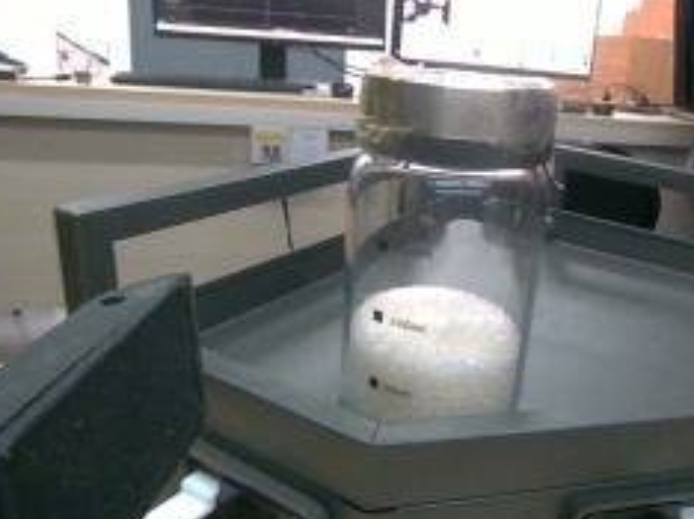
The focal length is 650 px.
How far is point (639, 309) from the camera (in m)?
0.320
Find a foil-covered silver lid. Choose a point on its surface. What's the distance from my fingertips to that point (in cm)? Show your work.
Where the fingertips would meet: pixel (506, 290), depth ≈ 11.2 cm
Foil-covered silver lid: pixel (446, 117), depth ≈ 17.1 cm
Forward = object depth − fingertip depth = 17.1 − 11.2 = 5.9 cm
Right of the fingertips ≈ -1.0 cm
Down from the fingertips ≈ -4.2 cm
Straight-line distance = √(forward² + right² + down²) = √(5.9² + (-1.0)² + (-4.2)²) = 7.3 cm
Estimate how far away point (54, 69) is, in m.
1.499
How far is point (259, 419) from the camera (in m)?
0.177
